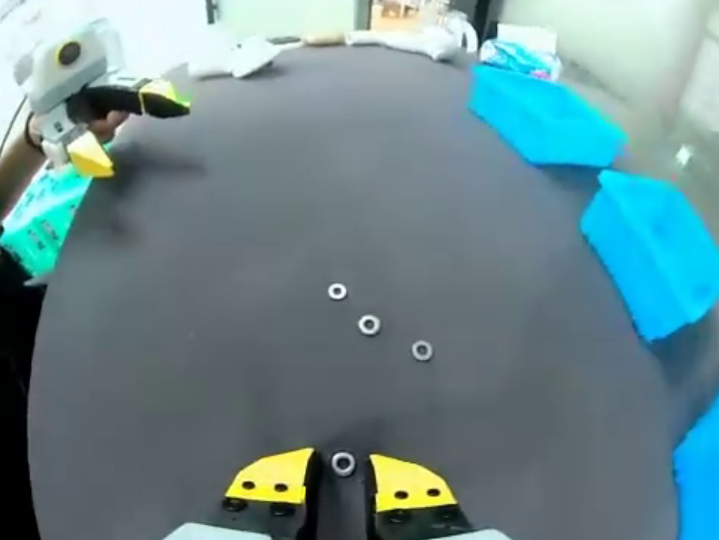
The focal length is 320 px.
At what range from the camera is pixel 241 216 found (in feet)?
0.62

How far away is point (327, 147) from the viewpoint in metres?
0.24

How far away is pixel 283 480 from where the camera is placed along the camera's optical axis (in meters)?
0.07

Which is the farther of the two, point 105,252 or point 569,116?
point 569,116

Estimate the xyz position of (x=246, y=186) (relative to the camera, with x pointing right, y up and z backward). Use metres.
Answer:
(-0.078, 0.059, -0.206)

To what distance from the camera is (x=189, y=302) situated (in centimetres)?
15.1

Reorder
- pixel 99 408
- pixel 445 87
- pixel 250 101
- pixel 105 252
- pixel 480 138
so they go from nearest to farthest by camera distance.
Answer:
pixel 99 408
pixel 105 252
pixel 480 138
pixel 250 101
pixel 445 87

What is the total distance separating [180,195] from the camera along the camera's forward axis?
201 mm

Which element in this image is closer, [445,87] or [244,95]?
[244,95]

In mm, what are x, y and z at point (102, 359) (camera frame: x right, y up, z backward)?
(-141, -45, -126)

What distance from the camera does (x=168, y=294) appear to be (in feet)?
0.50

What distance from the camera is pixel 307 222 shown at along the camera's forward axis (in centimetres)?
18.7

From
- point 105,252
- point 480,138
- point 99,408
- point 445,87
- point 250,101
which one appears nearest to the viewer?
point 99,408

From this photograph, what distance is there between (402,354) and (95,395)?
0.537ft

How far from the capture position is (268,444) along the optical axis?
11.4 centimetres

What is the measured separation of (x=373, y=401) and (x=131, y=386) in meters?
0.12

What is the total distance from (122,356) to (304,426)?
106mm

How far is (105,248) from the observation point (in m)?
0.17

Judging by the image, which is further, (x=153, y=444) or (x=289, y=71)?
(x=289, y=71)

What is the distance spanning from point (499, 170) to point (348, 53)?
338mm

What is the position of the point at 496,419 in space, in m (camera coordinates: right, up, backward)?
(0.064, -0.067, -0.125)

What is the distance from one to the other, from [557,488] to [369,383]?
11.1 centimetres

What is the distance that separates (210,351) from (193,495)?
2.73 inches
